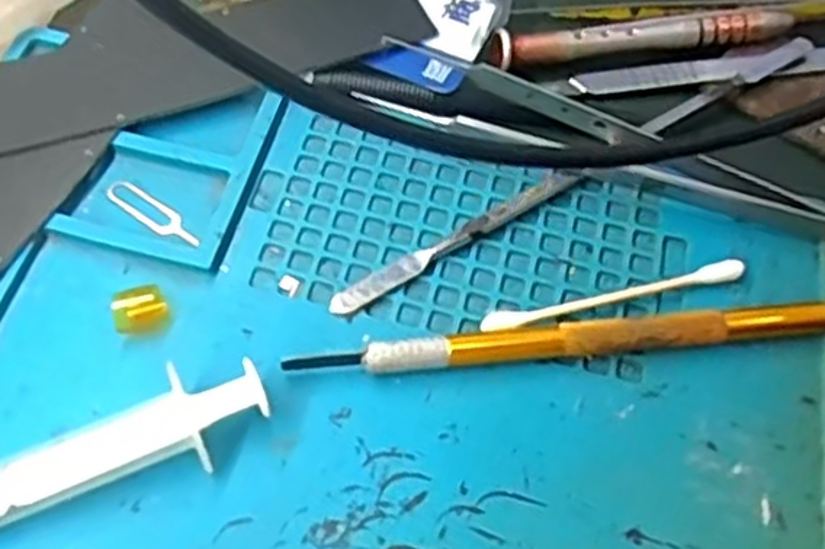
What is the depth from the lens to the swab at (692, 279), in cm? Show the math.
Edge pixels: (478, 326), (746, 267)
Actual size across the view ≈ 7.0 cm
Size in the image = sqrt((746 - 478)^2 + (326 - 267)^2) = 274 px
Focal length ≈ 910 px
Depth = focal length * actual size / size in the image = 910 * 7.0 / 274 = 23.2 cm
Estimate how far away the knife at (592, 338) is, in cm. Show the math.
Edge pixels: (280, 365), (824, 317)
Actual size across the view ≈ 13.8 cm
Size in the image = sqrt((824 - 280)^2 + (365 - 317)^2) = 546 px
Depth = focal length * actual size / size in the image = 910 * 13.8 / 546 = 23.0 cm
